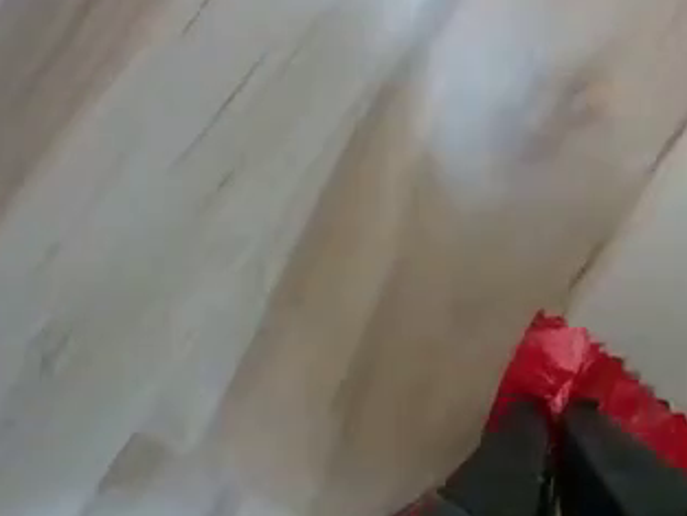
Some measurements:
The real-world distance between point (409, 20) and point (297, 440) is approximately 62 mm.
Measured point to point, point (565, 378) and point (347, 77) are 52 mm apart.
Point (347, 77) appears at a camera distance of 98 mm.
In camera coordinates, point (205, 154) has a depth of 99 mm.
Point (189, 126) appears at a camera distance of 99 mm.
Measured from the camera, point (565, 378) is 99 mm away.
